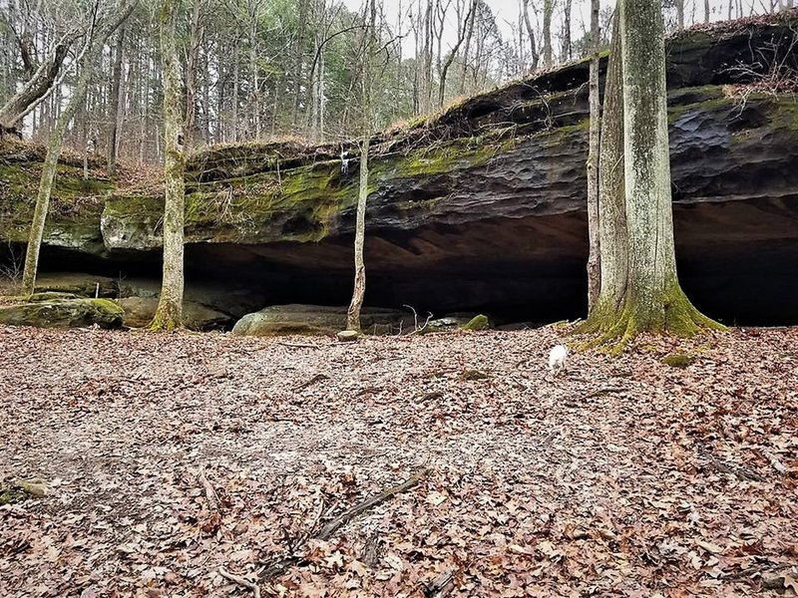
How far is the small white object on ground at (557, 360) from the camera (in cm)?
644.1
